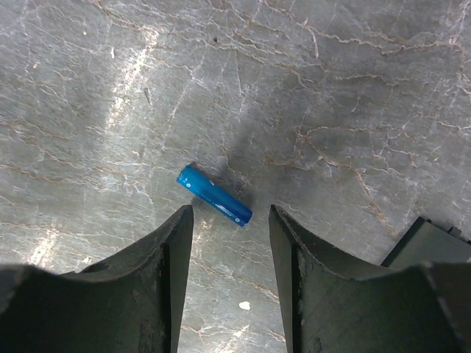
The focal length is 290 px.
Say whether the blue battery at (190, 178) is left of the gripper.
Yes.
Work out how far the blue battery is from the camera's viewpoint. Report lengths in cm. Roughly is fine.
14
